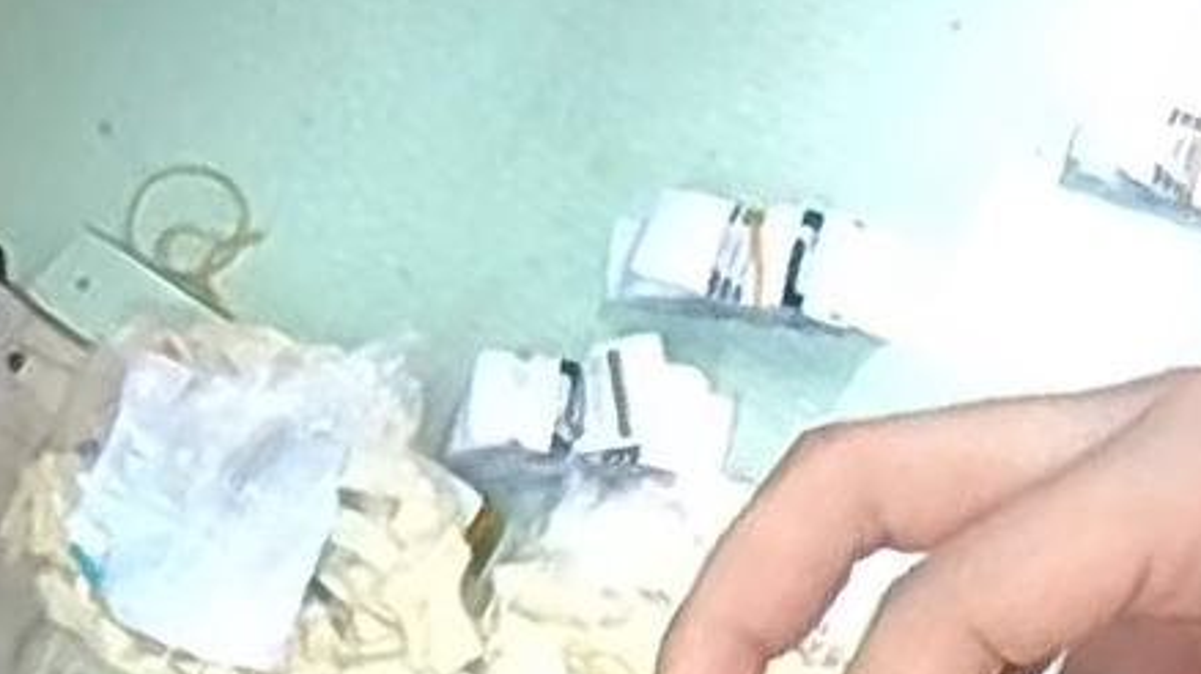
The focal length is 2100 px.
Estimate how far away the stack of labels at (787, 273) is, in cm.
73.2
